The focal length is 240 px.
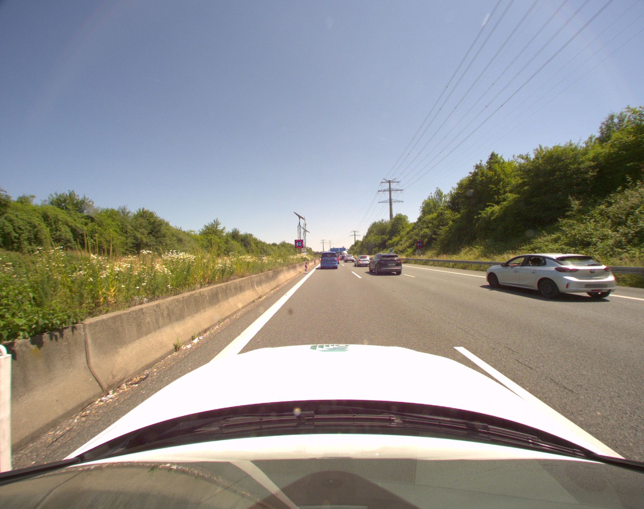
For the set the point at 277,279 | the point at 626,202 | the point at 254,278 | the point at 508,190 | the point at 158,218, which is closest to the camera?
the point at 254,278

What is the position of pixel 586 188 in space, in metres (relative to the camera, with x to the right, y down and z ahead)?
(21.70, -5.28, 20.08)

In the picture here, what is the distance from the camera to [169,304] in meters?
4.10

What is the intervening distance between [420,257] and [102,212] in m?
44.0

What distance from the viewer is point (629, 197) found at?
15715mm

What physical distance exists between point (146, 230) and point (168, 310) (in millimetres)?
42405

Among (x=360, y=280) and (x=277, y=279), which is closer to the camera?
(x=277, y=279)

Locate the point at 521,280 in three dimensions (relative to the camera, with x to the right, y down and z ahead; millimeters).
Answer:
(7088, 981, 8749)

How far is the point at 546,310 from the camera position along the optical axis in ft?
20.1

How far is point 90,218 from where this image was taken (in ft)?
94.4

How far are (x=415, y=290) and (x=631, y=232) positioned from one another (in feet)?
44.3

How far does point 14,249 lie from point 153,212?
20392mm

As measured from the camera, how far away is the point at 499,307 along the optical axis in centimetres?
658

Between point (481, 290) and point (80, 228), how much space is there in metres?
38.1

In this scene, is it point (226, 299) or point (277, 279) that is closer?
point (226, 299)

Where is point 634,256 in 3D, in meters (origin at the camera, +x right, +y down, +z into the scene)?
(15.57, 0.17, 12.17)

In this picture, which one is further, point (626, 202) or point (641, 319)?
point (626, 202)

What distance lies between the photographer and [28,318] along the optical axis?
219 cm

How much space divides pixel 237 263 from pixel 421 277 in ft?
36.7

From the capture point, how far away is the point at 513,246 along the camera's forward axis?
2253 cm

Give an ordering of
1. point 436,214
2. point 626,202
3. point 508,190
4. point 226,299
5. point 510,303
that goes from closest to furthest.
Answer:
point 226,299 < point 510,303 < point 626,202 < point 508,190 < point 436,214

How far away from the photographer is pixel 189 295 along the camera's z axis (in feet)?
15.4

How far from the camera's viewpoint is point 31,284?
2.49m
